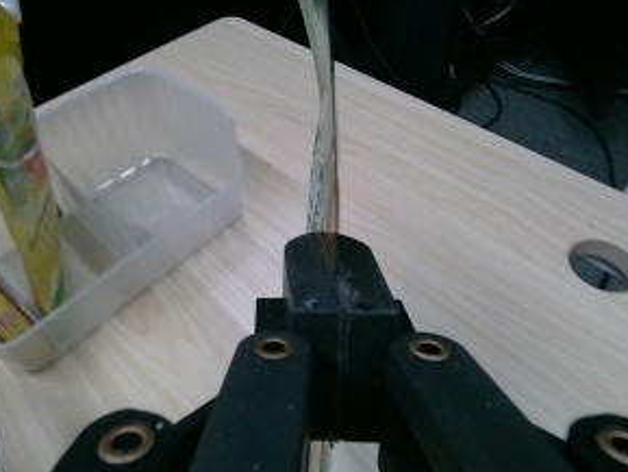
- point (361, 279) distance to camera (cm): 9.1
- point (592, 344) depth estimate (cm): 32.9
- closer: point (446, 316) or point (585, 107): point (446, 316)
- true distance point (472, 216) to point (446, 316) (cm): 10.3
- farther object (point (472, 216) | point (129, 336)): point (472, 216)
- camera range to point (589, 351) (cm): 32.6
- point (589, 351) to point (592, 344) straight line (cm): 0.6
